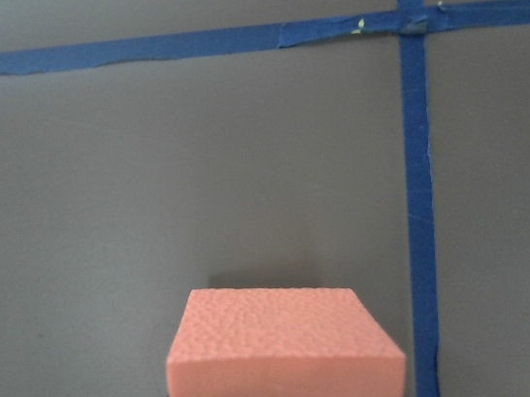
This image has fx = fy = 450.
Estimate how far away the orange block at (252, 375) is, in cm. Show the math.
Real size ≈ 6.1 cm
Edge pixels: (167, 375), (404, 375)
Apparent size = 404 - 167 = 237 px
Depth = focal length * real size / apparent size = 450 * 6.1 / 237 = 11.6 cm
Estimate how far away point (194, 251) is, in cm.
18.1
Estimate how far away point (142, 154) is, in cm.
18.0
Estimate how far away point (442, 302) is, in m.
0.177
